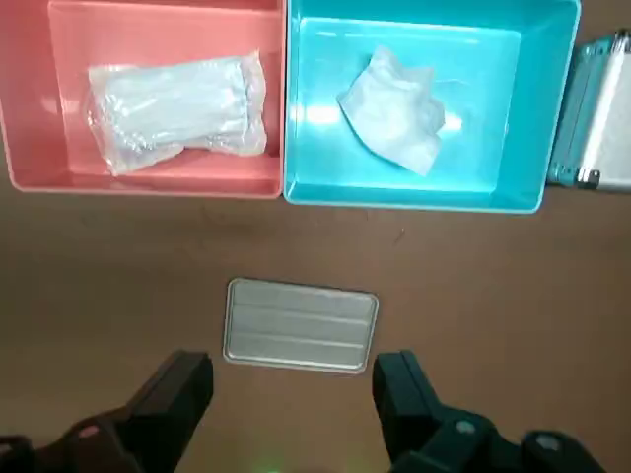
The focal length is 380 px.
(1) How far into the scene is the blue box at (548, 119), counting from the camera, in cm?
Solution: 45.4
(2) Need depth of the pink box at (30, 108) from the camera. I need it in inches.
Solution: 18.1
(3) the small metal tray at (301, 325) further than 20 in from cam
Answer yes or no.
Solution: yes
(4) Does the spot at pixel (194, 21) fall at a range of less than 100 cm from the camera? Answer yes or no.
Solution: yes
